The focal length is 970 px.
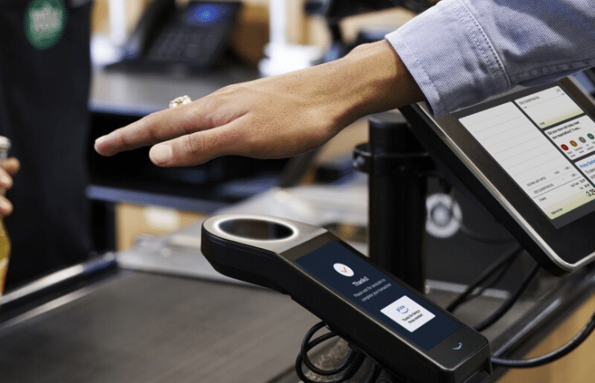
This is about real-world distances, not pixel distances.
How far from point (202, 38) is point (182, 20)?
0.24m

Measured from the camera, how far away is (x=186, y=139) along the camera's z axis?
2.32 ft

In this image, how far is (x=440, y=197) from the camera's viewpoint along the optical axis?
4.77ft

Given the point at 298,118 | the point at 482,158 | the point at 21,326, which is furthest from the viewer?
the point at 21,326

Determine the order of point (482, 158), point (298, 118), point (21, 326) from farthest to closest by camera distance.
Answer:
point (21, 326) → point (482, 158) → point (298, 118)

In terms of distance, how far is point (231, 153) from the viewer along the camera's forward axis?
0.73 meters

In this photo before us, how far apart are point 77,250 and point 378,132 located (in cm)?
102

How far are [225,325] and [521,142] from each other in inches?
20.5

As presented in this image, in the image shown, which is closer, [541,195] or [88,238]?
[541,195]

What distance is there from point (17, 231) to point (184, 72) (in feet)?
6.57

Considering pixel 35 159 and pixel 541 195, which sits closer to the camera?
pixel 541 195

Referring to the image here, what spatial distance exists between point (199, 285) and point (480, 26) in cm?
80

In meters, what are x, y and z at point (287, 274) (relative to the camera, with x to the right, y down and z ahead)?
(-0.01, 0.07, 0.80)

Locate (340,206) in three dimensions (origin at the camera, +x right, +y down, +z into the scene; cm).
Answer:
(9, 3, 193)

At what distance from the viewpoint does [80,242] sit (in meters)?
1.85

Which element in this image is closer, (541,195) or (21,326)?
(541,195)

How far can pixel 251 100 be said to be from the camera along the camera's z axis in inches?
28.7

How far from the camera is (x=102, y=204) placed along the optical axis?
3227 mm

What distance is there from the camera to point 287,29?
3.82m

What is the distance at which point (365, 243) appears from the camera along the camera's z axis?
1.72 meters

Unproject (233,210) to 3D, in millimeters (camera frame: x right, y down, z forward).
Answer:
(-127, 37, 1908)

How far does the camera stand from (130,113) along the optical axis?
3045 millimetres

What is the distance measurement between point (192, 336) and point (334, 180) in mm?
979
